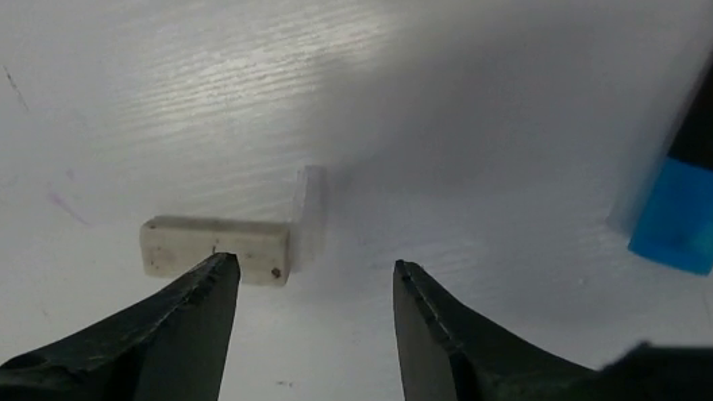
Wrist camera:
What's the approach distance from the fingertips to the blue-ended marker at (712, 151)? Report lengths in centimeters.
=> 2.9 cm
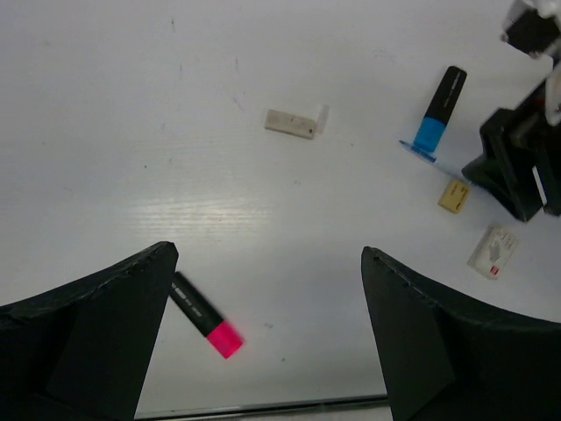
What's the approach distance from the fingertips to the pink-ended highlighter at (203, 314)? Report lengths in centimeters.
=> 6.4 cm
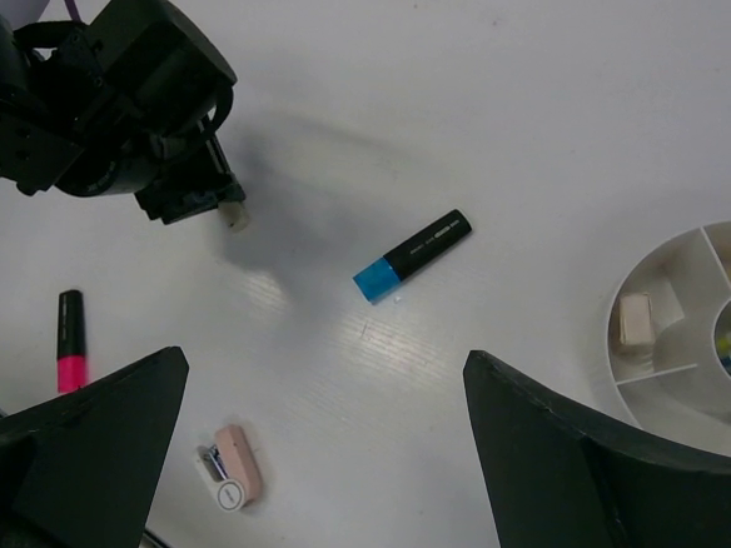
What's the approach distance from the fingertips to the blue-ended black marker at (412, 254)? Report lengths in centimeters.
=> 20.6 cm
